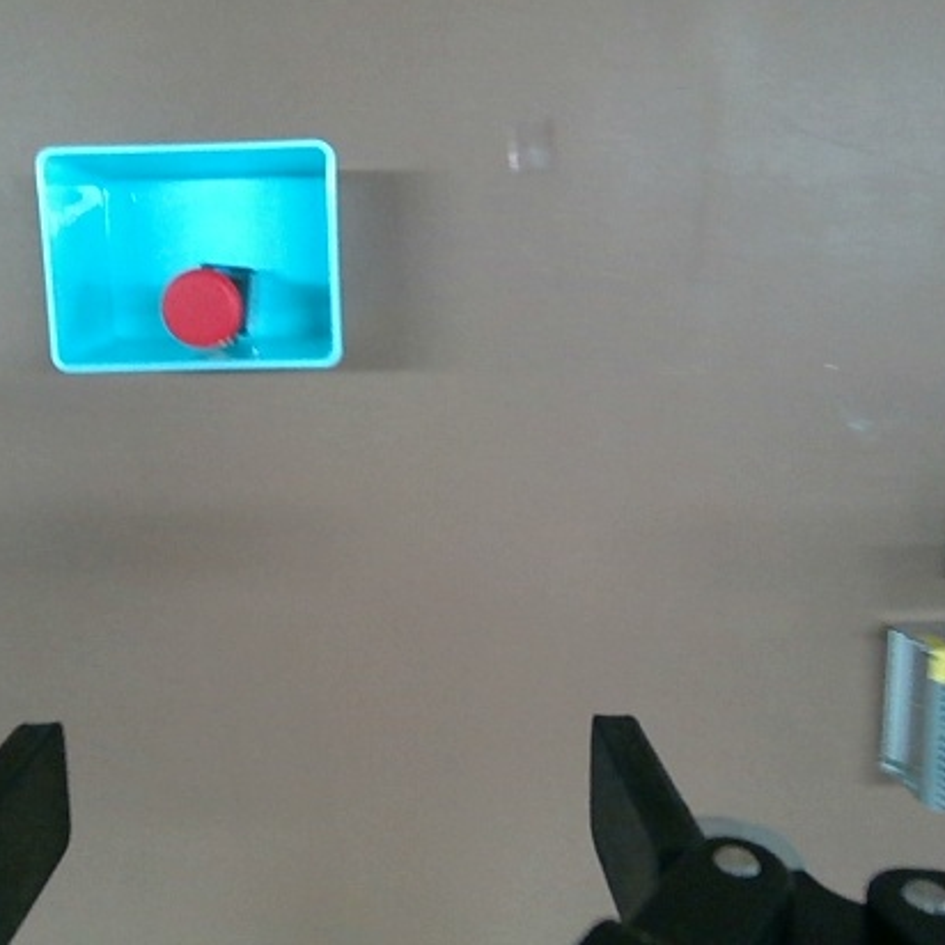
Operator: How much must you move, and which ways, to put your fingers on the cyan bin at (x=297, y=251), in centimeters? A rough figure will do. Just the number. Use signs: + is right and down and forward.
Robot: -4, -12, 35
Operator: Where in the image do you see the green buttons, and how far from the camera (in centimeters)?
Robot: Not found
